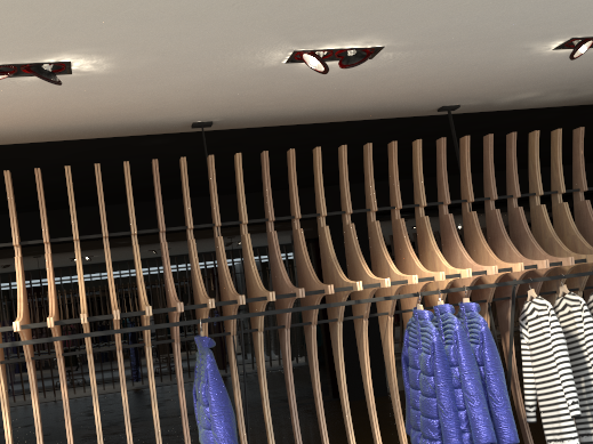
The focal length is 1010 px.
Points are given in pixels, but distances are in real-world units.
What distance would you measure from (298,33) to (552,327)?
259 centimetres

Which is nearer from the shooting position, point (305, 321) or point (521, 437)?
point (305, 321)

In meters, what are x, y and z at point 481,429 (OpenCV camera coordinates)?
(1.11, 1.26, 5.99)

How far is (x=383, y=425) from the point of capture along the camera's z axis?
10.9m

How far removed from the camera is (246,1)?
4386mm

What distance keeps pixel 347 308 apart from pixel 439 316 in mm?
7215

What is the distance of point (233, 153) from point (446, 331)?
397 cm

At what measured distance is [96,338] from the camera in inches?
527

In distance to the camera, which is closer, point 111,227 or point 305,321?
point 305,321

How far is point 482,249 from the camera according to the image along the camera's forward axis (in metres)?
7.10

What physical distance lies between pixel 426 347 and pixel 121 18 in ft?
9.50

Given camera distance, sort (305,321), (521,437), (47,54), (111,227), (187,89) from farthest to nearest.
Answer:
1. (111,227)
2. (521,437)
3. (305,321)
4. (187,89)
5. (47,54)

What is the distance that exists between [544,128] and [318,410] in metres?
4.64

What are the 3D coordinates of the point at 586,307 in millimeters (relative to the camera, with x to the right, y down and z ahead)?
(1864, 548, 6355)

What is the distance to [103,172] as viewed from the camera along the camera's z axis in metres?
10.1

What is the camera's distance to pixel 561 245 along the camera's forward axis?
7083 millimetres

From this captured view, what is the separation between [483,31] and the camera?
17.4 ft

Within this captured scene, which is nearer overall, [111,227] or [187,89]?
[187,89]

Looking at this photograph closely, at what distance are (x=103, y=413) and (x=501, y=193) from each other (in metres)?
6.16

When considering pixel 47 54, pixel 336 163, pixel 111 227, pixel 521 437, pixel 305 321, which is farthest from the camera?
pixel 111 227

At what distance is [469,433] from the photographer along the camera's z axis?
6118 millimetres

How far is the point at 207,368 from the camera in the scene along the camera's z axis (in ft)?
19.3

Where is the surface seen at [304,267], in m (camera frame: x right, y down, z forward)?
(0.06, 0.31, 6.92)
